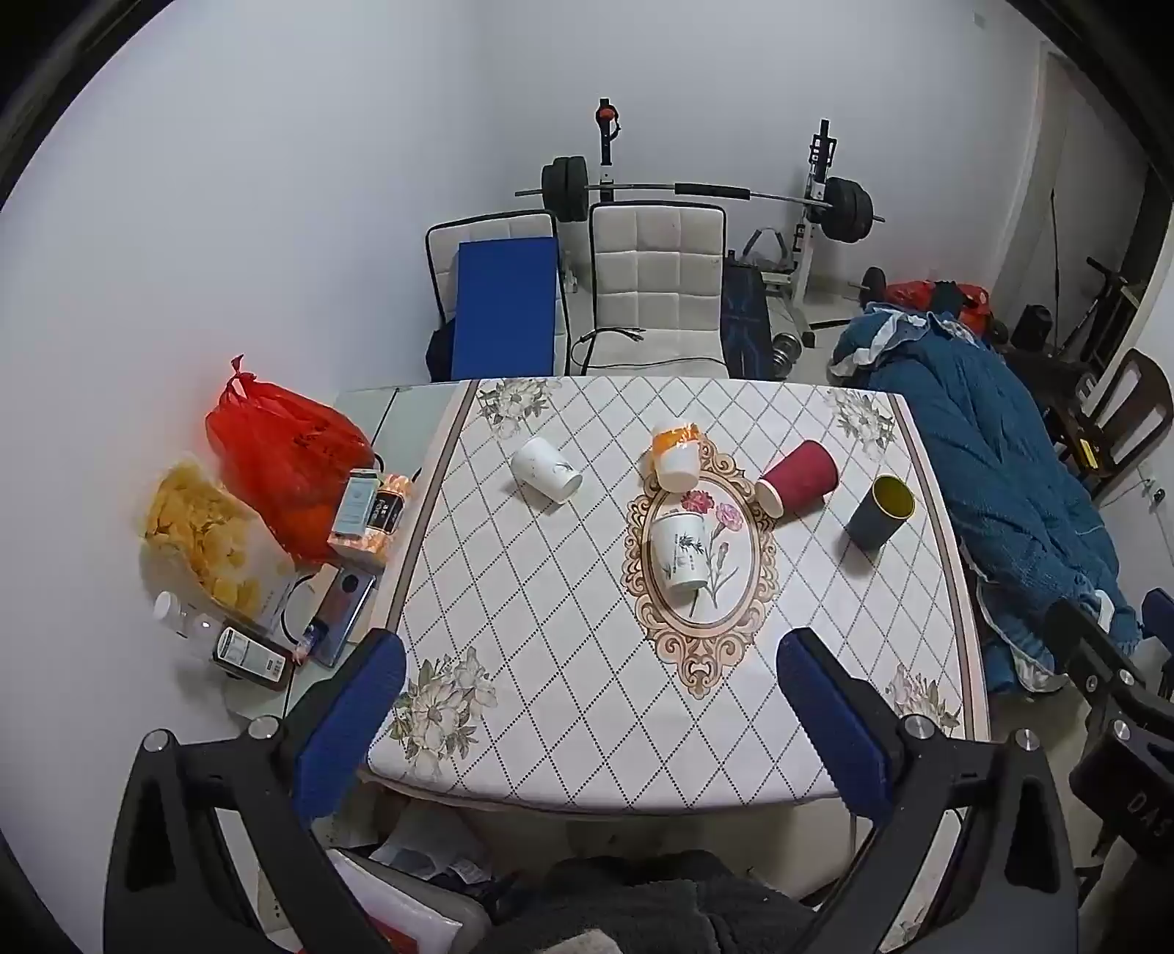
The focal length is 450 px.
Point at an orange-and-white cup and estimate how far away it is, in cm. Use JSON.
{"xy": [679, 439], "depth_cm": 64.5}
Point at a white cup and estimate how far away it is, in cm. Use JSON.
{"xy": [536, 461], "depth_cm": 65.3}
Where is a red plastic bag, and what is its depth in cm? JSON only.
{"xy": [287, 452], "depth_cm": 57.9}
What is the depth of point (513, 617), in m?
0.589
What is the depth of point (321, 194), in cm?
65.5
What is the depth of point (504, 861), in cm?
92.3
